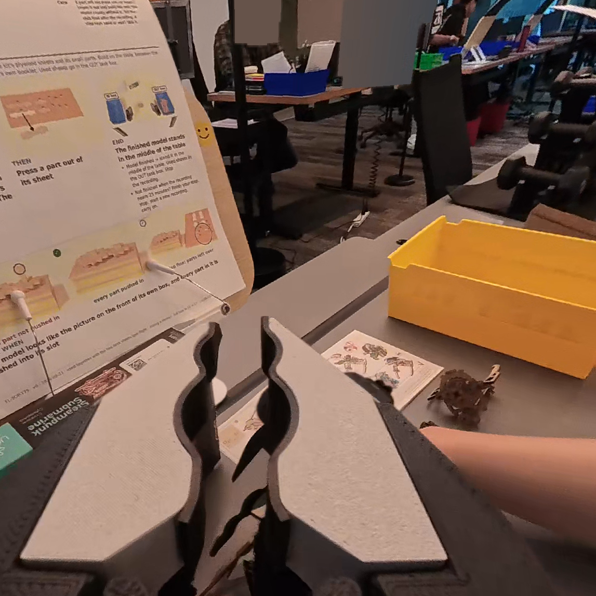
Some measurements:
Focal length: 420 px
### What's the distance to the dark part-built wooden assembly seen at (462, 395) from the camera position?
48.9 centimetres

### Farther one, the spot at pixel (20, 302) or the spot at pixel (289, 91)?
The spot at pixel (289, 91)

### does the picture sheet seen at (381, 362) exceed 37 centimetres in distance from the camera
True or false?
True

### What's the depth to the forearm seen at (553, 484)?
33.1 centimetres

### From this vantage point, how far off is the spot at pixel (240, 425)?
47.6 centimetres

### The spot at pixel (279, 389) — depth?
9.9 centimetres

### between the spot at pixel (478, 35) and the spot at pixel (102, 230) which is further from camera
The spot at pixel (478, 35)

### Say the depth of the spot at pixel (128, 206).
38.6 centimetres

